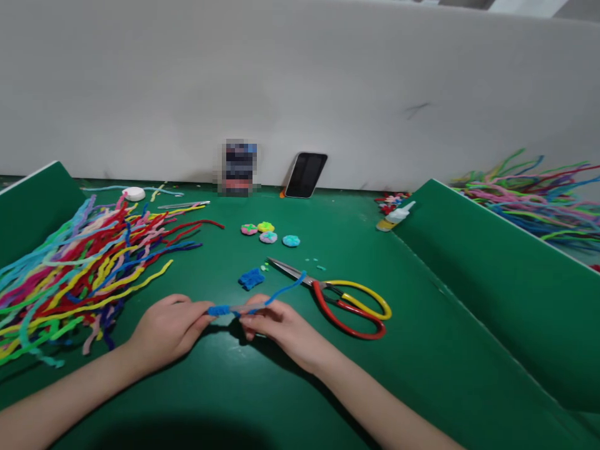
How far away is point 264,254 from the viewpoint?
369mm

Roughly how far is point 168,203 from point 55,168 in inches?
8.32

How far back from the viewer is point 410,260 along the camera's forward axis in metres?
0.479

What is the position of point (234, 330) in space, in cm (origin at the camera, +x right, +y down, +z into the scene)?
(-8.2, 18.1, 24.5)

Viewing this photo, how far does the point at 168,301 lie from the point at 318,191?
0.538 metres

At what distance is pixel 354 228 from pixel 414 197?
0.437 ft

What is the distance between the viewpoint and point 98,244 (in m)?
0.239

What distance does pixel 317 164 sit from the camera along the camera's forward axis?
1.724ft

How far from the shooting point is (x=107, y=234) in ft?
0.858

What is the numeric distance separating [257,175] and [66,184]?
1.292 feet

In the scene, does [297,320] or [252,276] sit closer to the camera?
[297,320]

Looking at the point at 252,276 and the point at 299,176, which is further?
the point at 299,176

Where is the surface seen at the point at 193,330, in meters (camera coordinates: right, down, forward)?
(-0.109, 0.150, 0.188)

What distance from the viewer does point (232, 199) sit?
0.491 metres

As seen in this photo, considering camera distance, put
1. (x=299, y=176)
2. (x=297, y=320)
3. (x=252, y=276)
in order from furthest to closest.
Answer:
(x=299, y=176) → (x=252, y=276) → (x=297, y=320)

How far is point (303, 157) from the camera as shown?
0.507m

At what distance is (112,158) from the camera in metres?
0.370

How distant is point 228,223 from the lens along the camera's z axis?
0.409 m

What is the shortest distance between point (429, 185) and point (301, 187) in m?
0.243

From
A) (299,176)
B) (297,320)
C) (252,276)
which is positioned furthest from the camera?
(299,176)

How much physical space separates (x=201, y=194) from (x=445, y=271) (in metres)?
0.528

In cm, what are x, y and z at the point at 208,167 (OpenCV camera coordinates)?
(-21.8, -18.8, 45.4)
